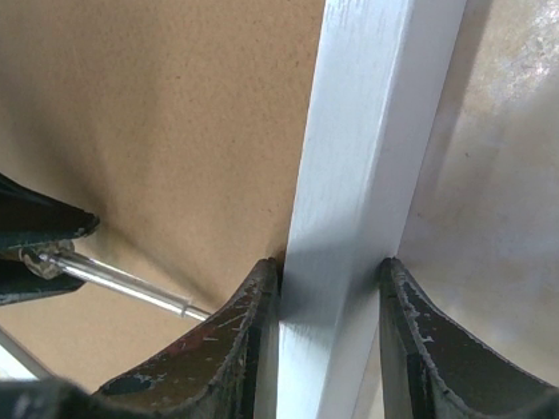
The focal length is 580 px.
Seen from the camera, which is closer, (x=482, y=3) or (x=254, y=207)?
(x=482, y=3)

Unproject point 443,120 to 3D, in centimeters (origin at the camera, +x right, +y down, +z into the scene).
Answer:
(3.7, -2.0, 12.7)

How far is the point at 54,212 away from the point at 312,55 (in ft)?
0.355

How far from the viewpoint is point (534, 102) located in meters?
0.112

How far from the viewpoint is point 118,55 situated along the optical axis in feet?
0.585

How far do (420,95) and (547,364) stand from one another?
0.237 feet

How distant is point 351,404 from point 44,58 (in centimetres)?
15.8

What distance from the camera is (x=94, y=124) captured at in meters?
0.203

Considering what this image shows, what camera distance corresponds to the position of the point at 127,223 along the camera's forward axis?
0.208 metres

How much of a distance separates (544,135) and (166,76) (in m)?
0.101

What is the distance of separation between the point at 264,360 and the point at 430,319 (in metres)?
0.030

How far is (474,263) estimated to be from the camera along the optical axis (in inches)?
5.35

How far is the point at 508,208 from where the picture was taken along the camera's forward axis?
0.409 feet

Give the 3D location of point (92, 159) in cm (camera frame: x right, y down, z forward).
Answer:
(-6.5, -1.8, 21.2)

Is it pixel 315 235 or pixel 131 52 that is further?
pixel 131 52

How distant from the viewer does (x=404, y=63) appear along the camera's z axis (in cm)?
10.7

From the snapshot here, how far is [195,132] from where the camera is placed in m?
0.161

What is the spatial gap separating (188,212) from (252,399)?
9.7 cm

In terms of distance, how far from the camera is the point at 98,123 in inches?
7.87

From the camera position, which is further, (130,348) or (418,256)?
(130,348)

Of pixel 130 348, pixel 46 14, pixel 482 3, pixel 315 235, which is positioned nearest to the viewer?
pixel 482 3

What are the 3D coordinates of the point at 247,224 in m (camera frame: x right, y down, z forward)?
(-0.008, 0.004, 0.159)

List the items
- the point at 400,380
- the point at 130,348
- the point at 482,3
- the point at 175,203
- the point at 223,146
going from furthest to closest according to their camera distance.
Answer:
the point at 130,348 > the point at 175,203 > the point at 223,146 > the point at 482,3 > the point at 400,380
